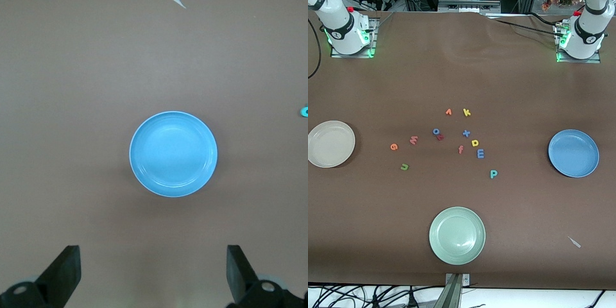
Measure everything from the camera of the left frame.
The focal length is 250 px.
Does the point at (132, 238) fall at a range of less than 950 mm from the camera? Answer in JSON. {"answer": true}
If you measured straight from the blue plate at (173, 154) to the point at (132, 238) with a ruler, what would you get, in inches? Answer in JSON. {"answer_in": 9.4}
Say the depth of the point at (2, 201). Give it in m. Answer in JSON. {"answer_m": 0.637}
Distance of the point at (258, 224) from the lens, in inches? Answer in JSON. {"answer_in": 23.6}
